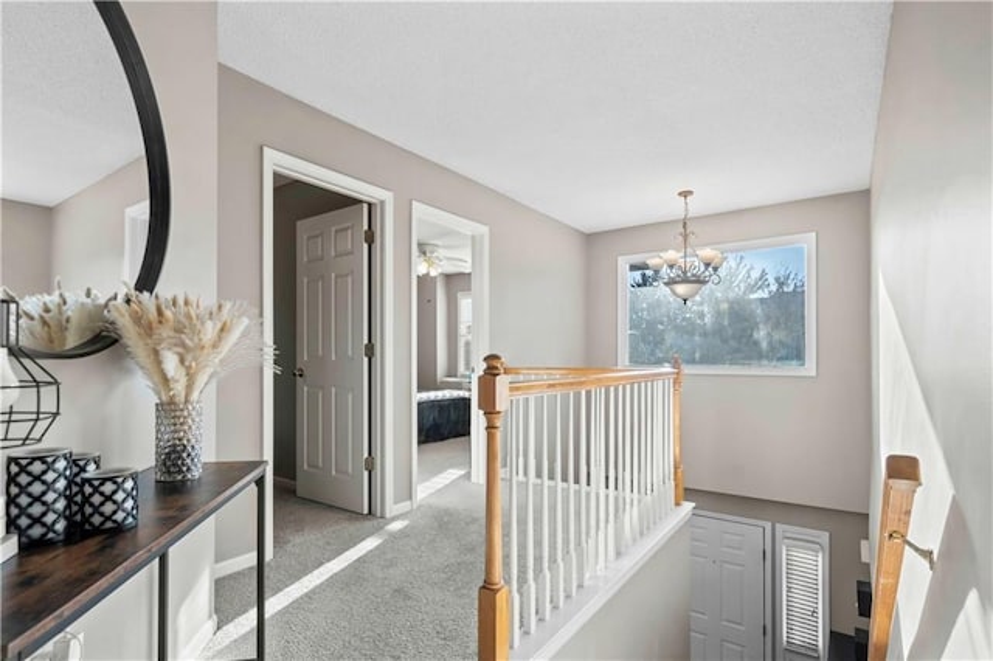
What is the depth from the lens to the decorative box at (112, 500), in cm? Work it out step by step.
Opposite edges: (108, 468), (107, 531)
Real span parallel to the image plane ≈ 12.8 cm
Span in pixels = sqrt((108 - 107)^2 + (531 - 468)^2) = 63 px
Focal length ≈ 540 px
Distance = focal length * real span / span in pixels = 540 * 12.8 / 63 = 109.7 cm
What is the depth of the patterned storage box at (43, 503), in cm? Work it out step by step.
Opposite edges: (40, 447), (36, 546)
Real span parallel to the image plane ≈ 18.8 cm
Span in pixels = sqrt((40 - 36)^2 + (546 - 447)^2) = 99 px
Distance = focal length * real span / span in pixels = 540 * 18.8 / 99 = 102.5 cm
